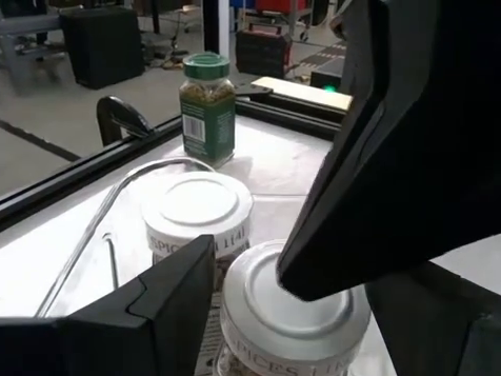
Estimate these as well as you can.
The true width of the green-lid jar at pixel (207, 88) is 2.0 inches.
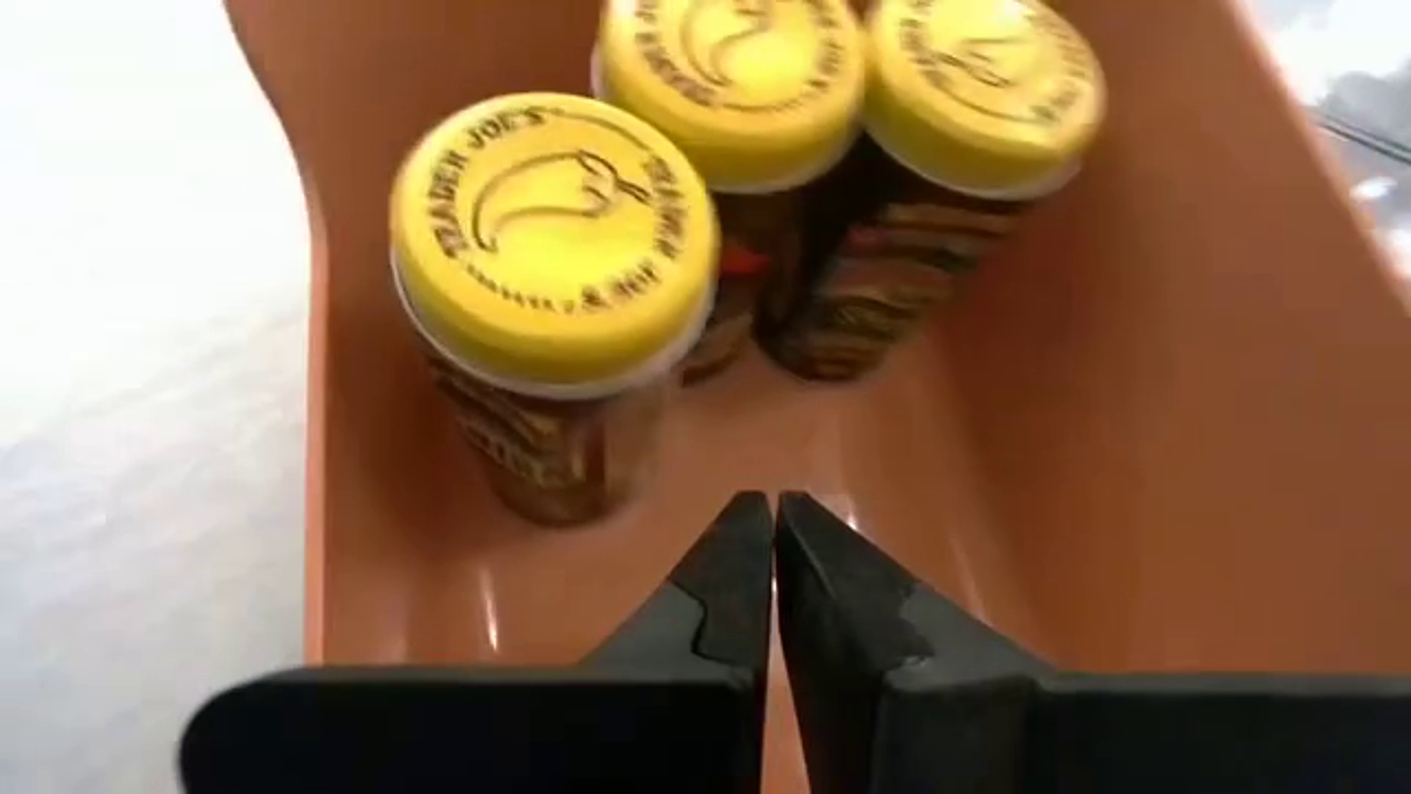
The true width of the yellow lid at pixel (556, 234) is 2.0 inches.
